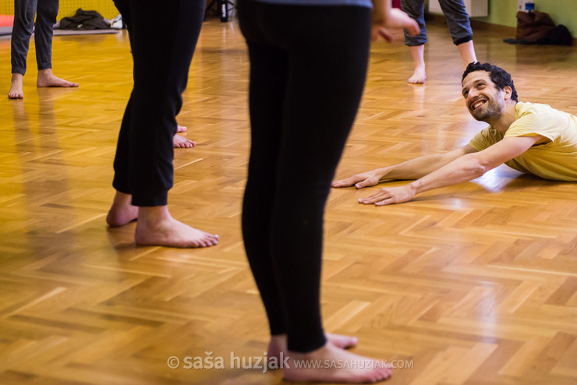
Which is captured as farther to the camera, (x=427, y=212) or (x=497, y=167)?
(x=497, y=167)

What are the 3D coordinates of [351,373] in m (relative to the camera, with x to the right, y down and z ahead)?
(0.10, 0.29, 1.32)

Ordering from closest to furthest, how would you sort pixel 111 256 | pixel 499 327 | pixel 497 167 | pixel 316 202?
pixel 316 202 → pixel 499 327 → pixel 111 256 → pixel 497 167

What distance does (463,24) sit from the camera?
15.7 feet

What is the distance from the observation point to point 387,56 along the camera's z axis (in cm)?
639

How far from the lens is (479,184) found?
8.85 ft

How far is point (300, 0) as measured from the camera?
43.1 inches

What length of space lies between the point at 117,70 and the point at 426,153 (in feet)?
11.0

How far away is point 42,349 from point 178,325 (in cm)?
25

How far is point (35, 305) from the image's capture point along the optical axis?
1.72 metres

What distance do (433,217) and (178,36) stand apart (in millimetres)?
895

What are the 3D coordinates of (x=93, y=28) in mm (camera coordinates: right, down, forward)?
(-2267, -1905, 9719)

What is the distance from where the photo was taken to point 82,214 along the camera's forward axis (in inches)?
94.7

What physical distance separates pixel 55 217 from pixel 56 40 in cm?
643

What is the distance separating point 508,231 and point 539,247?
146 mm

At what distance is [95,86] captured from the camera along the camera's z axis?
5035 mm

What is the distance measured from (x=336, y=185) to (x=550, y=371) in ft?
4.42

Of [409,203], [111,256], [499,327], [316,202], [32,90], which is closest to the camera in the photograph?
[316,202]

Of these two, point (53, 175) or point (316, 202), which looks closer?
point (316, 202)

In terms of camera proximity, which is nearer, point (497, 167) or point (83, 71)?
point (497, 167)

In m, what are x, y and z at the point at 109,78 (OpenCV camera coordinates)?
(-1.16, -0.74, 5.43)

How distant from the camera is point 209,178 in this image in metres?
2.80

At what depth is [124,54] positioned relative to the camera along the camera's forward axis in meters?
7.02
